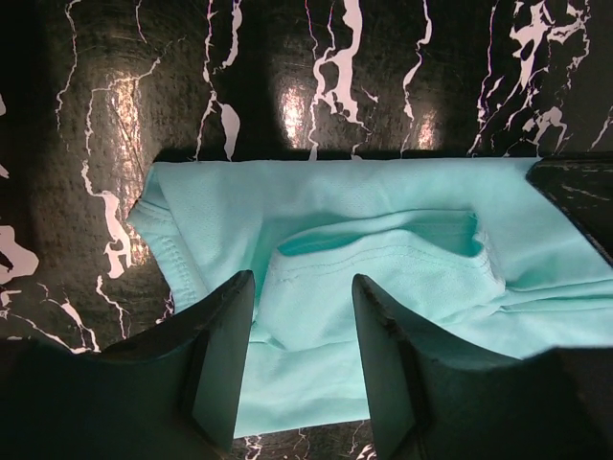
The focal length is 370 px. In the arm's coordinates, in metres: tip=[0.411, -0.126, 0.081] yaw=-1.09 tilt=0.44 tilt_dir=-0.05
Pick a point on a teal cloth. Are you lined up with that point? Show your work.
Teal cloth: pixel (456, 237)
Where the gripper would land: (288, 243)
Offset right in the picture ≈ 0.098 m
Offset up in the picture ≈ -0.012 m
Picture right, in the arm's axes = (cos(yaw), sin(yaw)) = (cos(-1.09), sin(-1.09)) = (0.462, -0.887)
Picture up, in the arm's axes = (-sin(yaw), cos(yaw)) = (0.887, 0.462)
Move = offset right · picture right + offset up · picture up = 0.098 · (0.462, -0.887) + (-0.012) · (0.887, 0.462) = (0.035, -0.092) m
New position = tip + move = (0.411, -0.126) + (0.035, -0.092) = (0.446, -0.218) m
Distance to move = √(0.035² + (-0.092)²) = 0.098 m
Lined up (within 0.02 m)? 0.098 ≥ 0.02, so no
